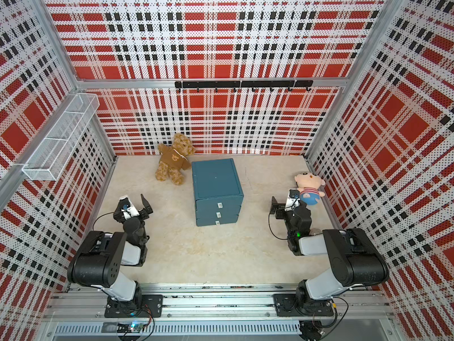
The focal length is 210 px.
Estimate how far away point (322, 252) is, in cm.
57.9
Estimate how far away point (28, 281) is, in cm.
67.1
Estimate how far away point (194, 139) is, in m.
1.219
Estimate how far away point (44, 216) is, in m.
0.743
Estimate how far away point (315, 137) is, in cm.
117.1
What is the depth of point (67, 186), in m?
0.872
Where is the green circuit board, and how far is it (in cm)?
(135, 328), 70.1 cm
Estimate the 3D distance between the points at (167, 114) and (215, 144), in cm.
33.9
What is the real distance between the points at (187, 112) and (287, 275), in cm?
86.6
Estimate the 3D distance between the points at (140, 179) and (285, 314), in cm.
88.5
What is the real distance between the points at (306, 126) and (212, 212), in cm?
72.2
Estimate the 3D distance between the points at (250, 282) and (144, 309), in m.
0.403
